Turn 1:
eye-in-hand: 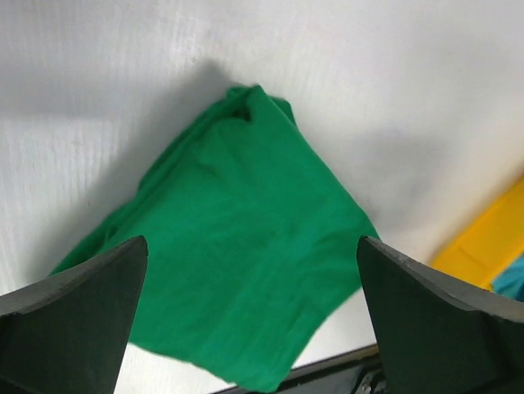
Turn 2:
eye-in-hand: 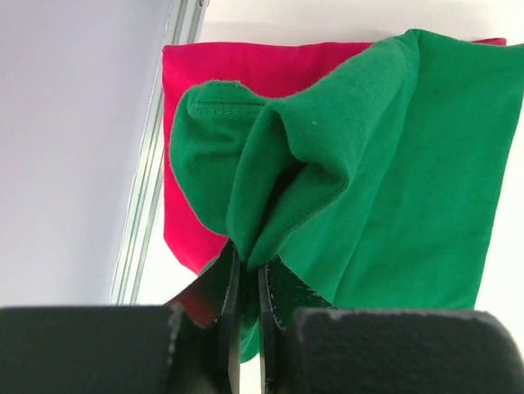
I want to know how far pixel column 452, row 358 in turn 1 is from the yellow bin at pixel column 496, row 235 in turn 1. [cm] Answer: Approx. 41.3 centimetres.
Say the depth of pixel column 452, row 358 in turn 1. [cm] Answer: Approx. 7.7 centimetres.
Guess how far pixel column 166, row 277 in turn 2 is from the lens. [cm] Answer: Approx. 37.6 centimetres.
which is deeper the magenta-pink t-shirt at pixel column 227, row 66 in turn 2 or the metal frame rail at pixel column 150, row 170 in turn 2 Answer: The metal frame rail.
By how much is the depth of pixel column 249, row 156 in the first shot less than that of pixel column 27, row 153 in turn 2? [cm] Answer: 8.0 centimetres.
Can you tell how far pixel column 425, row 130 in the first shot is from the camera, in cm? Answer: Approx. 31.3 centimetres.
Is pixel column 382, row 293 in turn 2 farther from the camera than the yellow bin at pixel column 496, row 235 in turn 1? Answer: Nope.
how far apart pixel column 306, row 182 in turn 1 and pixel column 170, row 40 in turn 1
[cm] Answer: Approx. 12.2 centimetres.
